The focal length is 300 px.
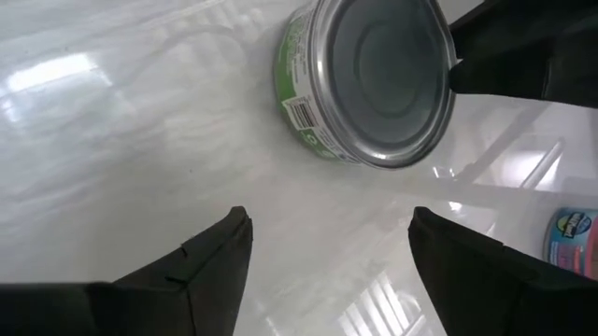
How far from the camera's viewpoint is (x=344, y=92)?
12.2cm

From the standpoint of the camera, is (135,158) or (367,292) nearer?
(135,158)

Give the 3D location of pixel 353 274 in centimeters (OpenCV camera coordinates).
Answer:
(3.0, 6.0, 17.4)

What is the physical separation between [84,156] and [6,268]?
0.042m

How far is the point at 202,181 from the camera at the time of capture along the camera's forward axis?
5.04 inches

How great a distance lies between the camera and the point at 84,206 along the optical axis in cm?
10.7

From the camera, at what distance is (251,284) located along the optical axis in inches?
5.58

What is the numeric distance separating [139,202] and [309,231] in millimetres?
81

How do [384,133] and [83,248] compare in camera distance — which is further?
[384,133]

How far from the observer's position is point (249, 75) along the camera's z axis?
0.136 m

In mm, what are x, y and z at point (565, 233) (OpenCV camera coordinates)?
(247, 59, 280)

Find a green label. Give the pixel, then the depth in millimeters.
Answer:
(383,80), 132 millimeters

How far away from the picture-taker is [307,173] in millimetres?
155

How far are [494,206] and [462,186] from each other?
0.051 m

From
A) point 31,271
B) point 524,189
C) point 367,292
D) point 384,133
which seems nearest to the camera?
point 31,271

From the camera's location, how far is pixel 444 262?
82mm

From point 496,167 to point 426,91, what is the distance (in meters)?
0.147

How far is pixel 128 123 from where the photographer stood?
11.3 centimetres
